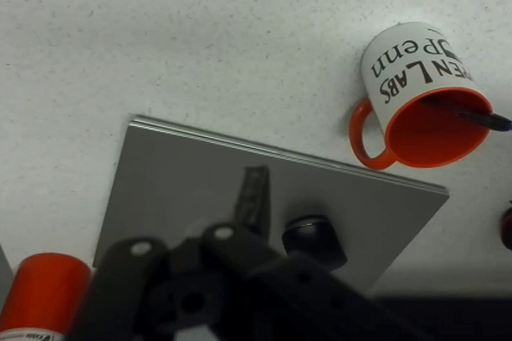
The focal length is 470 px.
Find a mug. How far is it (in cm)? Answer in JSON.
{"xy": [417, 79], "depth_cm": 35.4}
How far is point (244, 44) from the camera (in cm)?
41.2
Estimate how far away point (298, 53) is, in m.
0.424
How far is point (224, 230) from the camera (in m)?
0.116
